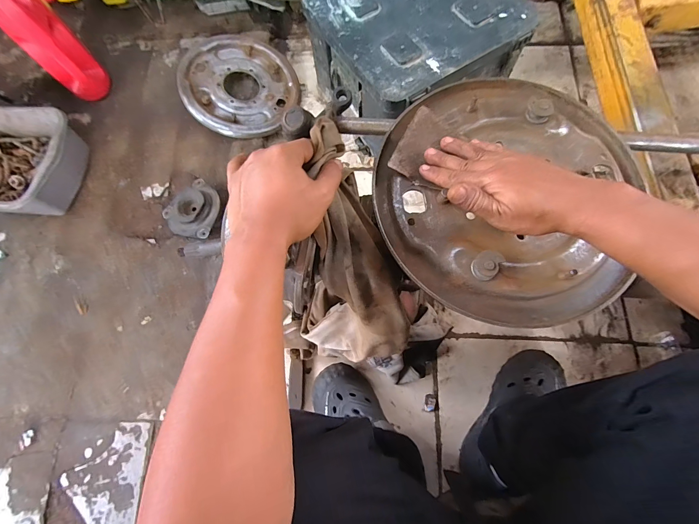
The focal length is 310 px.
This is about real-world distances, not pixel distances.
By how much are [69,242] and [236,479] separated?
0.838 m

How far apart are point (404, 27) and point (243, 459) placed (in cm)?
75.1

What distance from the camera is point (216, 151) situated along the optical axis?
2.601 ft

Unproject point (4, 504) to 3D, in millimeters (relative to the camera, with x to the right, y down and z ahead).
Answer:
(-652, 460, 585)

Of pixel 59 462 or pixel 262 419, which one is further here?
pixel 59 462

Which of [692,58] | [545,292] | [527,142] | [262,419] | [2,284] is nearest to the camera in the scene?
[262,419]

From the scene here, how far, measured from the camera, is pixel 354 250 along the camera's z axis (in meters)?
0.352

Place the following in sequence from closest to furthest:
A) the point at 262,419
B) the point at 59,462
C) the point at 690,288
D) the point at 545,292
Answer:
the point at 262,419 < the point at 690,288 < the point at 545,292 < the point at 59,462

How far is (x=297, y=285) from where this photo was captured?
34.4 cm

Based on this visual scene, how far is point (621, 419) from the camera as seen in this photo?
31.2cm

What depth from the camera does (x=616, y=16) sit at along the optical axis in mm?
661

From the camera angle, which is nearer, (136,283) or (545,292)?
(545,292)

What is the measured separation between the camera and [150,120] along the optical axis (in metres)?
0.815

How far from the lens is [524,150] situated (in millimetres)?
362

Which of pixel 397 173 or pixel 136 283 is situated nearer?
pixel 397 173

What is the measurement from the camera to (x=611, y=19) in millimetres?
664

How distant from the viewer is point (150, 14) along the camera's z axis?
2.727 feet

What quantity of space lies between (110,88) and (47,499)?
3.136 ft

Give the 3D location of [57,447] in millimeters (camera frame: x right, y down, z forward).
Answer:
(-582, 370, 615)

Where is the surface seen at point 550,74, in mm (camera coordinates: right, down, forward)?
(543, -506, 834)

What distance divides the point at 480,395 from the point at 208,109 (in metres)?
0.898

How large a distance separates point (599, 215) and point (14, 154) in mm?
1094

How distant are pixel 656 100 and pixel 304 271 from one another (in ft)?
2.530
